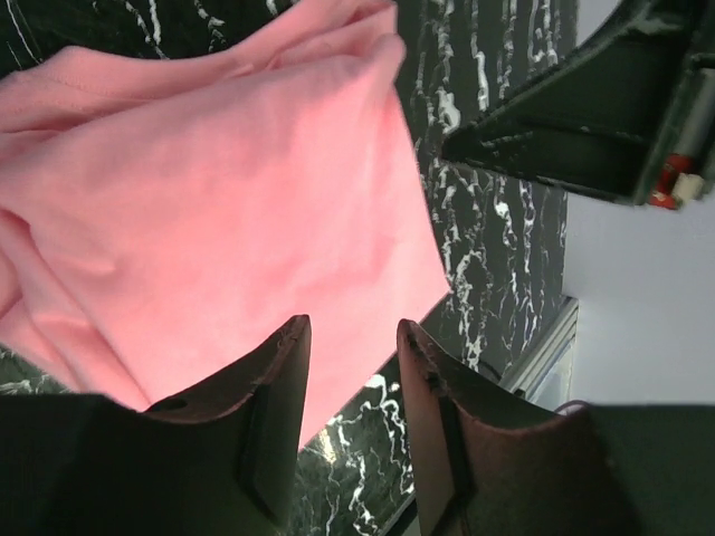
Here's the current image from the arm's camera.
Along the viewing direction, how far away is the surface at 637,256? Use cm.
About 61.1 cm from the camera.
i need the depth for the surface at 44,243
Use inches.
Its depth is about 5.8 in.
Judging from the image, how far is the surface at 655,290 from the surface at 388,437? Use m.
About 0.478 m.
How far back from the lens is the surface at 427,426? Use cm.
That's 9.0 cm.
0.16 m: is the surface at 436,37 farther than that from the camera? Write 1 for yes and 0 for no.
1
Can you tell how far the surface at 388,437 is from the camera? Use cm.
Close to 38.9 cm.
